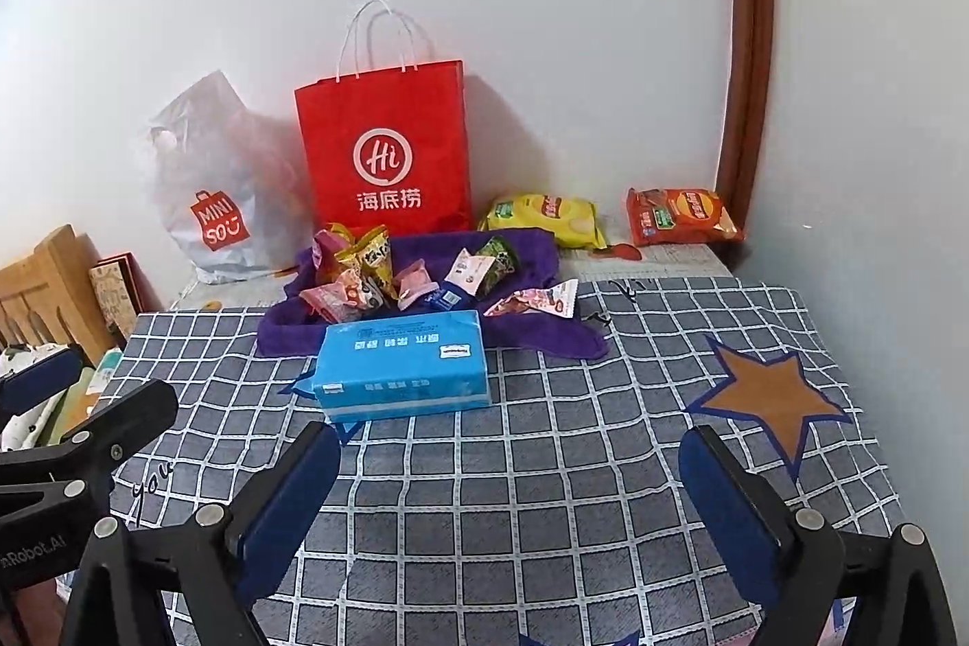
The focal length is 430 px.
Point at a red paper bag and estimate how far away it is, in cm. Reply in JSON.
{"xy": [385, 137], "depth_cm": 52.2}
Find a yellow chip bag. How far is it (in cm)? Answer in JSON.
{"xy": [568, 217], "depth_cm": 63.2}
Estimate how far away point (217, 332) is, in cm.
47.0
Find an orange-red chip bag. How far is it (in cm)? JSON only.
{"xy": [659, 214], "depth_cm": 64.2}
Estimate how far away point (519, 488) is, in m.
0.313
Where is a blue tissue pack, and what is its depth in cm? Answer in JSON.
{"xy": [404, 366], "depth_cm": 35.2}
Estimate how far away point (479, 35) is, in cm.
54.1
